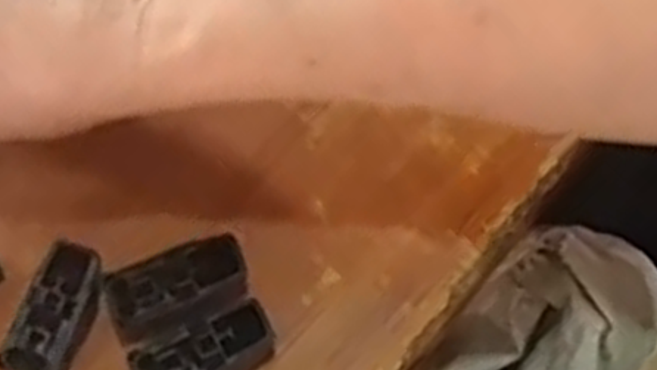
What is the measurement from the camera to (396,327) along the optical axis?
0.423m

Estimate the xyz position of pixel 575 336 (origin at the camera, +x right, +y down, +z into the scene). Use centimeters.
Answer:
(10.2, 6.3, 47.2)

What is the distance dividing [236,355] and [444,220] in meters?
0.098

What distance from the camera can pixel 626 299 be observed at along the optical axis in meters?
0.476

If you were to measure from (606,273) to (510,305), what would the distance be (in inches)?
2.49

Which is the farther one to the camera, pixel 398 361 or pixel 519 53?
pixel 398 361

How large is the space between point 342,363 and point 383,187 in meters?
0.072

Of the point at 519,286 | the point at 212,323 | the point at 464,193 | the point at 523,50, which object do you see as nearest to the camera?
the point at 523,50

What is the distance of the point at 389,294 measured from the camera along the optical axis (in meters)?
0.427

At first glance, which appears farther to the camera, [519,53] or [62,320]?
[62,320]

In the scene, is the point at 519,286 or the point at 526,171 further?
the point at 519,286

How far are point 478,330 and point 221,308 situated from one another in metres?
0.165

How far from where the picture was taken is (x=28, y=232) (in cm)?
44.0

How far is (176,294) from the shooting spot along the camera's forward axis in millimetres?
409

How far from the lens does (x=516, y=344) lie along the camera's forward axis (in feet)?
1.709

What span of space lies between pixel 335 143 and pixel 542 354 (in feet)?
0.440

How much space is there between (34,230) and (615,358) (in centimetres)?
23.8

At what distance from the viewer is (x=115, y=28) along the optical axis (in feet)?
1.172

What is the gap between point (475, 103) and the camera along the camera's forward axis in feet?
1.141

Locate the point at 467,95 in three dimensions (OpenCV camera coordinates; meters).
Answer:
(0.042, -0.027, 0.346)

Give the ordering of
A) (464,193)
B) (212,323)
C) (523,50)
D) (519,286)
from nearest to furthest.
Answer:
1. (523,50)
2. (212,323)
3. (464,193)
4. (519,286)

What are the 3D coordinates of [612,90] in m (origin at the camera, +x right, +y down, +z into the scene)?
(0.084, -0.028, 0.335)

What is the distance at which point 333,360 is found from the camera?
1.368ft
